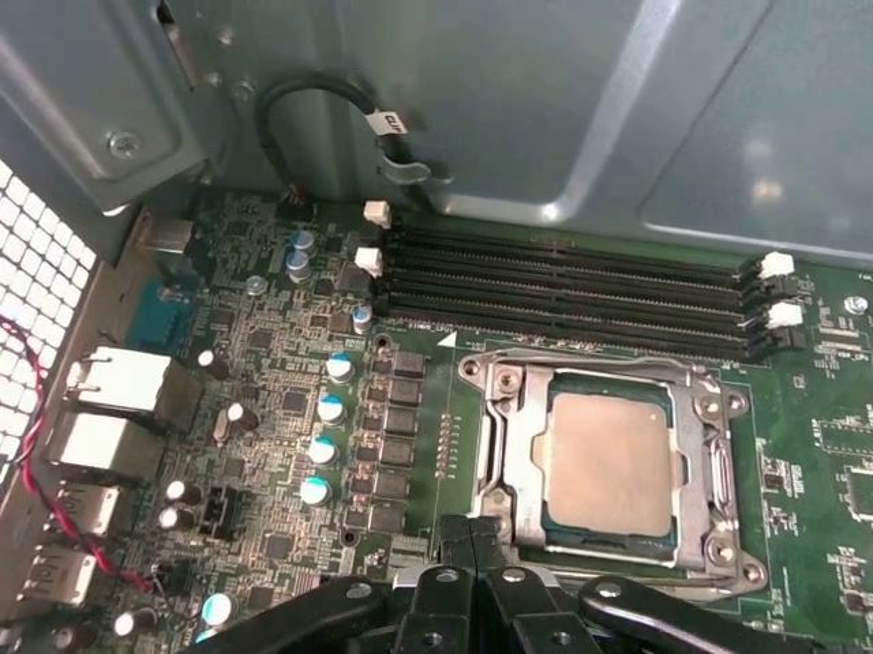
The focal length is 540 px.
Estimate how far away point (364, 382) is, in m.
0.19
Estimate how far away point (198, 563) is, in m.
0.16
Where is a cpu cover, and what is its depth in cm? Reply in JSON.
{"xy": [520, 450], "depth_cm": 17.4}
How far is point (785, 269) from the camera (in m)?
0.19
